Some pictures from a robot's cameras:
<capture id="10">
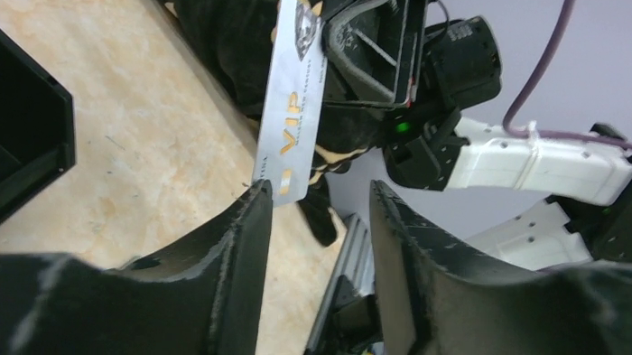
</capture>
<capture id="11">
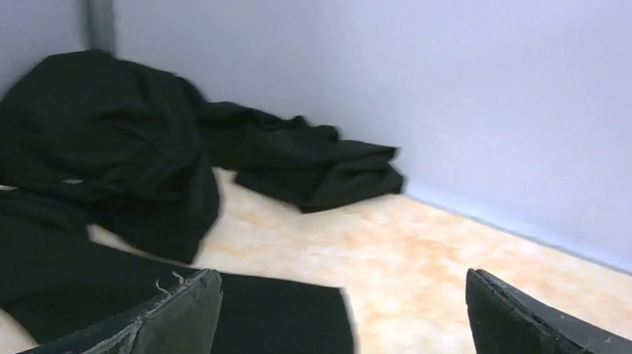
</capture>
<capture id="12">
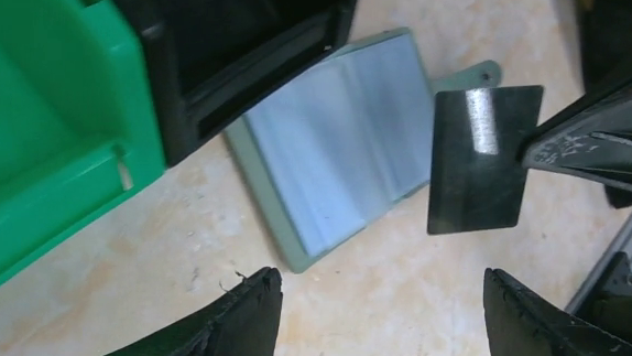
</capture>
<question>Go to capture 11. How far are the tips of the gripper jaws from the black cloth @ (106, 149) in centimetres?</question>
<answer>35.8 centimetres.</answer>
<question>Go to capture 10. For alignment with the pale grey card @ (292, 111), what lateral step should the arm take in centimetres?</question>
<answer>1.1 centimetres to the left.</answer>
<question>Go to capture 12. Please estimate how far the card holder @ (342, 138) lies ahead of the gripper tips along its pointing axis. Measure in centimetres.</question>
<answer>13.5 centimetres.</answer>
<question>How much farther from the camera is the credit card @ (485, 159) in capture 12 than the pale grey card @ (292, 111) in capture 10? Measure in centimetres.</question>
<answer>8.0 centimetres.</answer>
